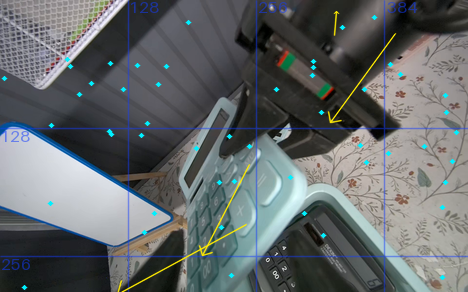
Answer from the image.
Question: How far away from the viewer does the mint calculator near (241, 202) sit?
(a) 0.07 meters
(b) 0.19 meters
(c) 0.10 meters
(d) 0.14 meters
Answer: (c) 0.10 meters

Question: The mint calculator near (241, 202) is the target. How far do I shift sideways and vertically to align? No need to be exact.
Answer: 0.00 meters right, then 0.02 meters up

